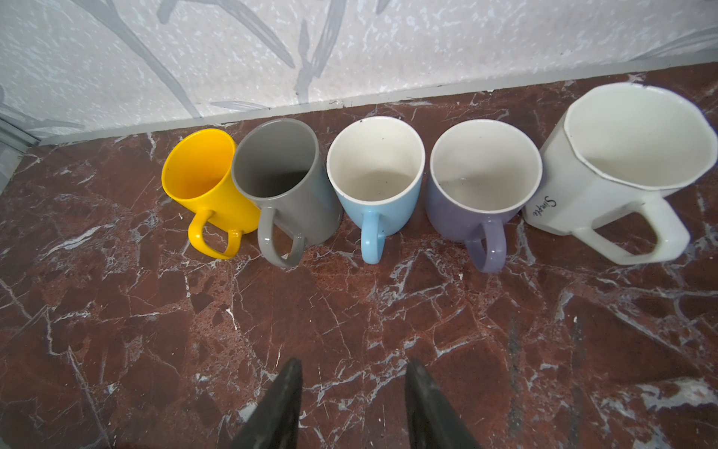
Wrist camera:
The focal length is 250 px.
Which side edge, right or left, could the yellow mug at (198, 183) reach with the shorter sideways trip? Answer: Left.
If this photo were mirrored horizontally, which would appear on the right, the white faceted mug at (632, 144) or the grey mug at (280, 178)? Answer: The grey mug.
Which way, left or right, should the robot turn its wrist to bring the yellow mug at (198, 183) to the middle of the picture? Answer: Left.
If x-coordinates increased from the right edge toward the left edge, would the white faceted mug at (632, 144) have a higher x-coordinate than the light-blue mug at (377, 156)? Answer: No.
